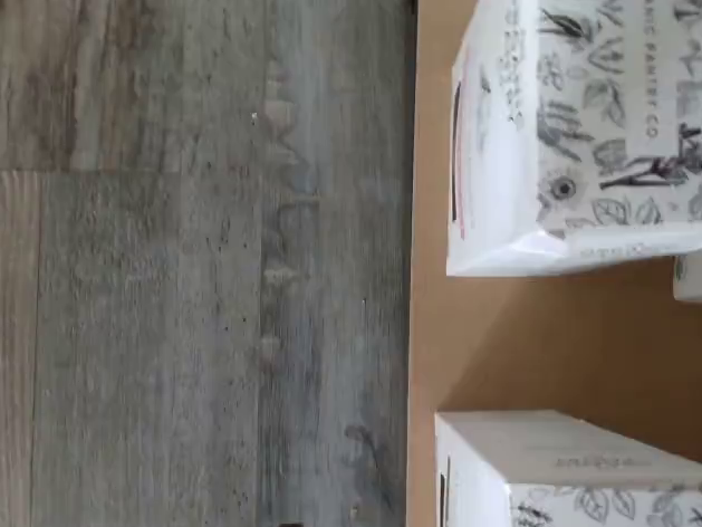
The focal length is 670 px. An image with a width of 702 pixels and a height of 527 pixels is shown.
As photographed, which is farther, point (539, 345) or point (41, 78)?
point (41, 78)

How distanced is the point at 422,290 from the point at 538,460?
0.170m

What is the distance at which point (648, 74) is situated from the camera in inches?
7.68

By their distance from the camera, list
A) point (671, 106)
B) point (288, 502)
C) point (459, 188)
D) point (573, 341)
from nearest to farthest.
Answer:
point (671, 106), point (459, 188), point (573, 341), point (288, 502)

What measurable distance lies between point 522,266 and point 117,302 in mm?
272

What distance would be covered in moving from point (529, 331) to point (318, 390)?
0.477 ft

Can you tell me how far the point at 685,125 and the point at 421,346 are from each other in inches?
8.17

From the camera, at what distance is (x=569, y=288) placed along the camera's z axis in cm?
37.3

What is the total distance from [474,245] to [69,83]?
311mm

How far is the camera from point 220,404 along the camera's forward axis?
0.437 metres

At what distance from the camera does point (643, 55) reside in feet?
0.643

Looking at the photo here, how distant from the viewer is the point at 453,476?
288mm

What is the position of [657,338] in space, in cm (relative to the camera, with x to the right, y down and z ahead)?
(16.8, 4.1, 36.9)

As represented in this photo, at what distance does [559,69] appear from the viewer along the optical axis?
0.199 m

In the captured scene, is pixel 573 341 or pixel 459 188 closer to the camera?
pixel 459 188

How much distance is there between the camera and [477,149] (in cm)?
28.0

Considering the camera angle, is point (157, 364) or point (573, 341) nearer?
point (573, 341)

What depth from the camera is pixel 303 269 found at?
446 millimetres

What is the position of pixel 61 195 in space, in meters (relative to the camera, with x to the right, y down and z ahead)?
(-0.189, -0.044, 0.446)

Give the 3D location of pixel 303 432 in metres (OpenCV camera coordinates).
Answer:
(-0.031, 0.110, 0.437)

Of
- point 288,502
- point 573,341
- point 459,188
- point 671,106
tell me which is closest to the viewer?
point 671,106

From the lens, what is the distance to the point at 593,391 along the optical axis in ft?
1.206

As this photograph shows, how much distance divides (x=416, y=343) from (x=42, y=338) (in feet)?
0.800
